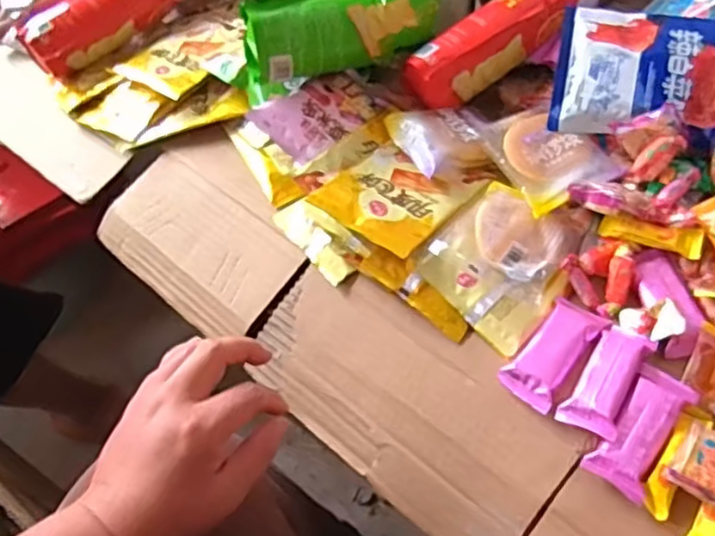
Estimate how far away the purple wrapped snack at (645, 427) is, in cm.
49.1
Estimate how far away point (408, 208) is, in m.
0.594
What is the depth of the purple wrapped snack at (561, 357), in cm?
52.6
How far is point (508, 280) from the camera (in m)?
0.555
